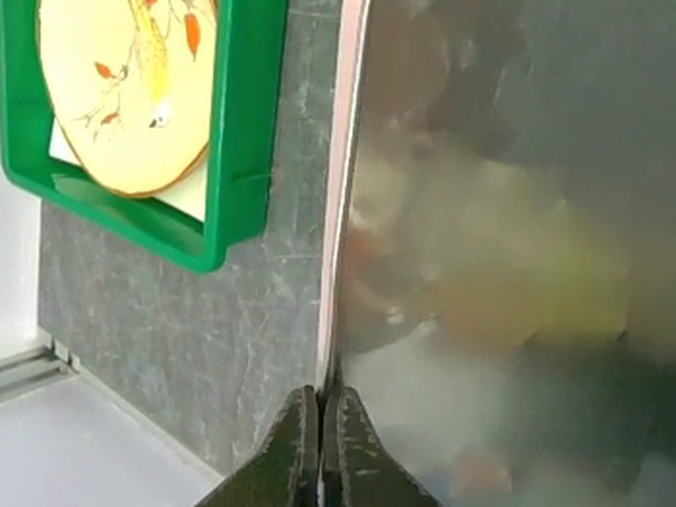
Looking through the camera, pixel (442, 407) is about 16.3 cm away.
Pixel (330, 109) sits 47.1 cm from the camera.
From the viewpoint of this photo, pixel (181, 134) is 51.9 cm away.
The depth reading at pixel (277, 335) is 53.9 cm.
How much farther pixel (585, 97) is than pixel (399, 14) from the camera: 2.5 cm.
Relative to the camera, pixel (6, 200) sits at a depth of 69.6 cm.
